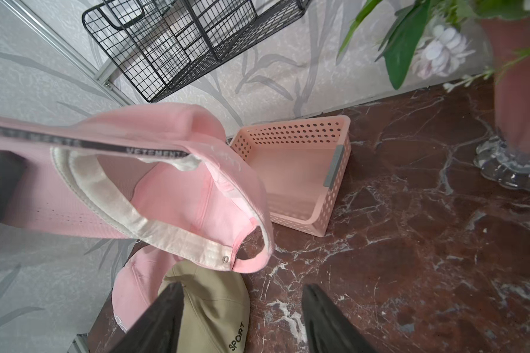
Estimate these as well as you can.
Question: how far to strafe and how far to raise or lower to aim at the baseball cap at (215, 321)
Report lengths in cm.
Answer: left by 4.3 cm and down by 25.1 cm

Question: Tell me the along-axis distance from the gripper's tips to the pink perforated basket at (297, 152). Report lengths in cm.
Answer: about 40.9 cm

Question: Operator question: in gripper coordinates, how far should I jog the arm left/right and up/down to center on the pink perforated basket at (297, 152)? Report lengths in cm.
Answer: right by 13.8 cm and down by 8.1 cm

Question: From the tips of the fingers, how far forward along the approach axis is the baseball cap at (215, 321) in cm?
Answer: about 12.8 cm

